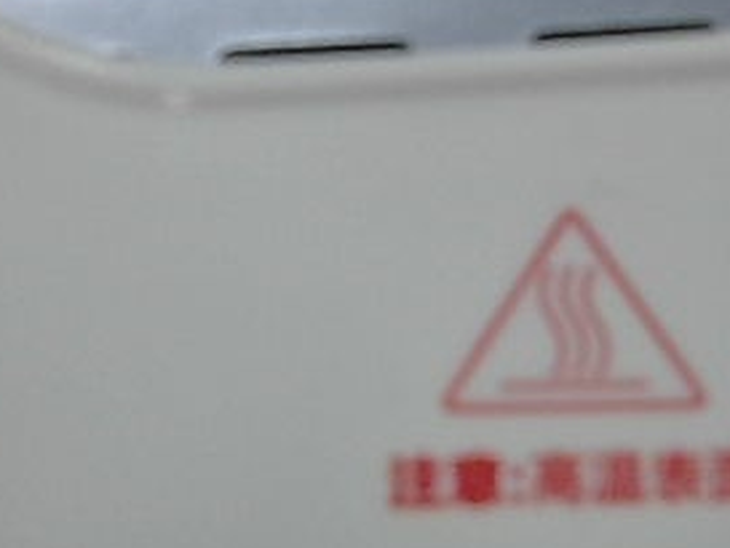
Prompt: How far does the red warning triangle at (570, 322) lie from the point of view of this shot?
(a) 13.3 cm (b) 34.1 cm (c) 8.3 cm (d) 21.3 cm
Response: c

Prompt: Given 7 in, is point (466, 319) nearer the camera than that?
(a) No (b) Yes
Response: b

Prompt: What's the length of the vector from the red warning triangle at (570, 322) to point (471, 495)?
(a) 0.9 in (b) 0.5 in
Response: b

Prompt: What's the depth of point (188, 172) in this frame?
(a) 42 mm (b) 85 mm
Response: b

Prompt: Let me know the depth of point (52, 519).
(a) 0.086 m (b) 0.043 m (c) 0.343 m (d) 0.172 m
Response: a

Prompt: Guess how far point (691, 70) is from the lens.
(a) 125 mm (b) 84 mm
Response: b

